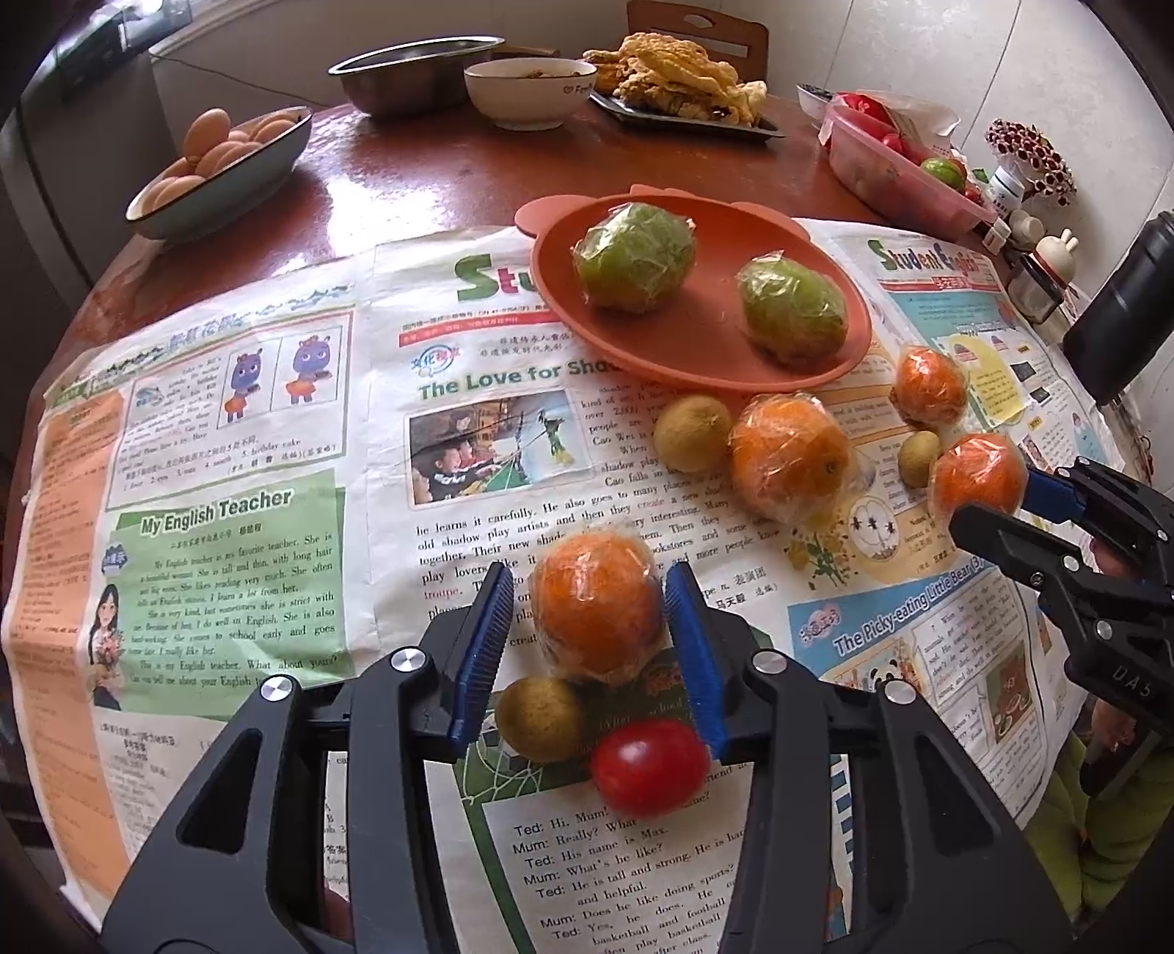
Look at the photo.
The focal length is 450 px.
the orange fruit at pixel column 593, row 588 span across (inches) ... 1.2
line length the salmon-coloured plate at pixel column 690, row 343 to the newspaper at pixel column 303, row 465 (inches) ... 6.3
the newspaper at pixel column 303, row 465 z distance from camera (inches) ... 5.6
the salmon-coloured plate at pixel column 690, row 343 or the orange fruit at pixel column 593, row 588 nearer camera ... orange fruit
